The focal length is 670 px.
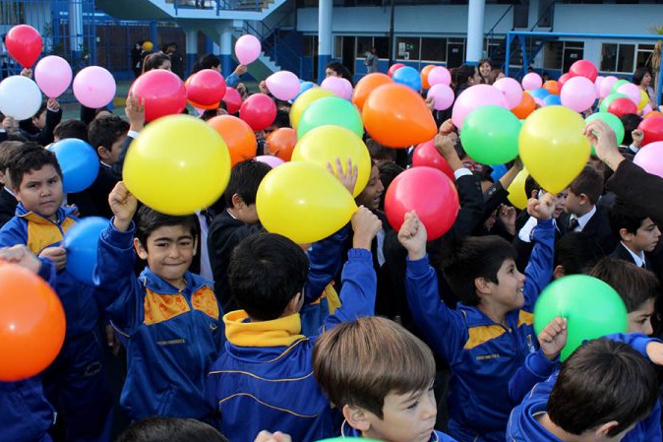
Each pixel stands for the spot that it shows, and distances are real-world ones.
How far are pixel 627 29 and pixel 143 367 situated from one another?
16.7 m

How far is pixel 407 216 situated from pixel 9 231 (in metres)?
1.71

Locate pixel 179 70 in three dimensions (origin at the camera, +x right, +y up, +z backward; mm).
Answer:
(-2265, 2247, -10101)

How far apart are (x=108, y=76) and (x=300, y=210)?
11.5ft

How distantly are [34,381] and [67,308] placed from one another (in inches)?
16.7

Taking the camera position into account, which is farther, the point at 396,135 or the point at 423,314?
the point at 396,135

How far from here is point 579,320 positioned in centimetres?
198

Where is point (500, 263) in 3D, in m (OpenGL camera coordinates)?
(0.59, -0.15, -2.29)

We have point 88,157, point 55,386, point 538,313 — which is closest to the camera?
point 538,313

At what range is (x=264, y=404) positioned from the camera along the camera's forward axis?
1909 millimetres

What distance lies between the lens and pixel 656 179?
189 centimetres

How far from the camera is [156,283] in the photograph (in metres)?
2.31

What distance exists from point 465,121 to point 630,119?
6.24 feet

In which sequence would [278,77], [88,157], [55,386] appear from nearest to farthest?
[55,386], [88,157], [278,77]

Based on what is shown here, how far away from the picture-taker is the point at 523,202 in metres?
3.83

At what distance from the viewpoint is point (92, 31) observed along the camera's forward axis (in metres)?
13.7

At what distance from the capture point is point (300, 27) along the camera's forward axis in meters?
23.7

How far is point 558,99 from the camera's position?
22.0 ft

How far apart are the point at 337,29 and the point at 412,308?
21564mm

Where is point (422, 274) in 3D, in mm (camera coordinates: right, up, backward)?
(297, -173, -2163)

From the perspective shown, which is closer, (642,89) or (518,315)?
(518,315)

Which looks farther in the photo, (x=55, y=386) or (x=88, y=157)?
(x=88, y=157)

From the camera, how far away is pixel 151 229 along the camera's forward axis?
238 centimetres
